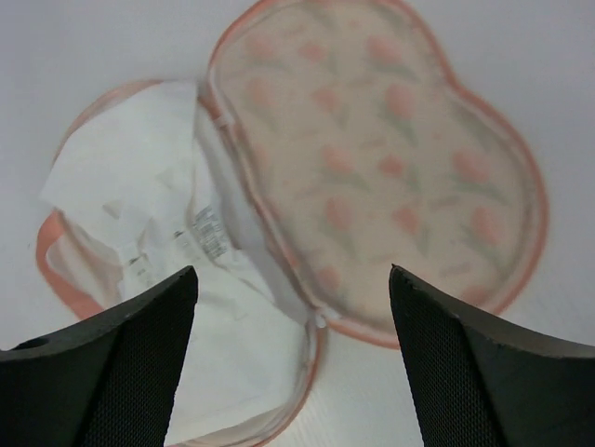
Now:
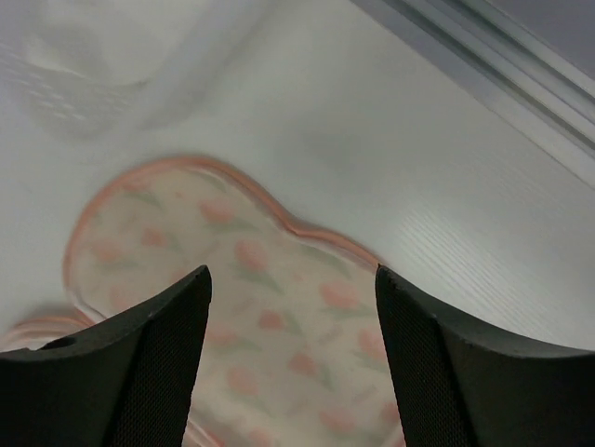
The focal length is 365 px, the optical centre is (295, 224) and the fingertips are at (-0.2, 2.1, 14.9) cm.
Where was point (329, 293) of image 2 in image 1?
[461, 162]
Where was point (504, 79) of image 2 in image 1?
out of view
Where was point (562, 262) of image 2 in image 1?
out of view
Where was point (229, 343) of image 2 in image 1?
[341, 174]
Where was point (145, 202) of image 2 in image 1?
[316, 19]
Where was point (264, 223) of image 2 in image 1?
[427, 75]
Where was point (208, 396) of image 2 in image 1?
[297, 218]
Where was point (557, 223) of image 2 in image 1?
out of view
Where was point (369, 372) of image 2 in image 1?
[470, 252]
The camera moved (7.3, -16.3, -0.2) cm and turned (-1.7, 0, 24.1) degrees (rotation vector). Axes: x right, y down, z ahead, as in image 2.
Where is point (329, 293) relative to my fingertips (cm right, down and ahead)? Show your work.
Match in image 1: (461, 162)
Lens distortion: small
Corrected for the turn = (461, 162) rotated by (1.7, 0, -24.1) degrees = (420, 88)
Parallax in y = 88 - 293 = -205 px
Pixels from centre = 88 - 224 = -136 px
Depth = (focal length * move down - pixels from centre * move ahead) / parallax = (365 * (-16.3) - (-136) * (-0.2)) / (-205) = (-5949.5 - 27.2) / (-205) = -5976.7 / (-205) = 29.2 cm
Right of the camera = (x - centre x) * depth / focal length = (329 - 295) * 29.2 / 365 = 2.7 cm
Down from the camera = (y - centre y) * depth / focal length = (293 - 224) * 29.2 / 365 = 5.5 cm
From the fingertips = (right, down, depth) - fingertips = (2.7, 5.5, 29.2) - (-0.2, 2.1, 14.9) = (2.9, 3.4, 14.3) cm
Between the fingers? no
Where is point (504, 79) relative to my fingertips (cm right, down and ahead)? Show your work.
Match in image 1: out of view, so can't triangulate
Depth by eye ≈ 25.7 cm
Right of the camera ≈ 14.9 cm
Down from the camera ≈ -10.3 cm
From the fingertips = (right, down, depth) - fingertips = (14.9, -10.3, 25.7) - (-0.2, 2.1, 14.9) = (15.1, -12.4, 10.8) cm
Between the fingers? no
